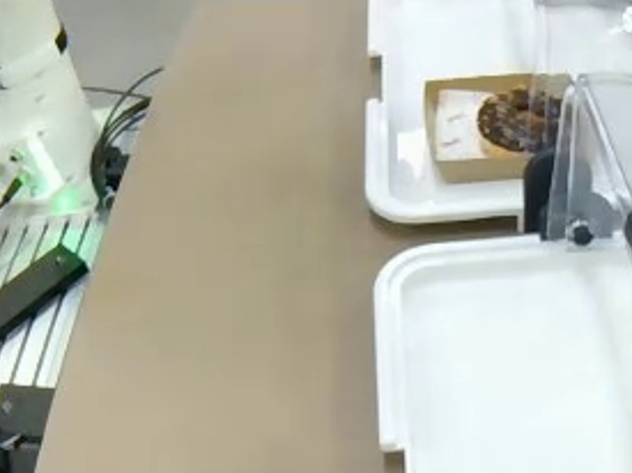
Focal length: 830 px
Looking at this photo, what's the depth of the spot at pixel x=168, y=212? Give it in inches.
Approx. 29.8in
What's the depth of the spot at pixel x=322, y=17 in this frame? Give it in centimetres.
Approx. 100.5cm
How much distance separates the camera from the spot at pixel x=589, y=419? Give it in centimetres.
Approx. 50.8cm
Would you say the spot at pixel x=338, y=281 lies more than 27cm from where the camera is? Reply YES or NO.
YES
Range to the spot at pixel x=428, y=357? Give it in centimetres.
Approx. 57.2cm
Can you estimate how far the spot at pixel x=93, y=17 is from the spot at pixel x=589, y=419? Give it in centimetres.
Approx. 313.3cm
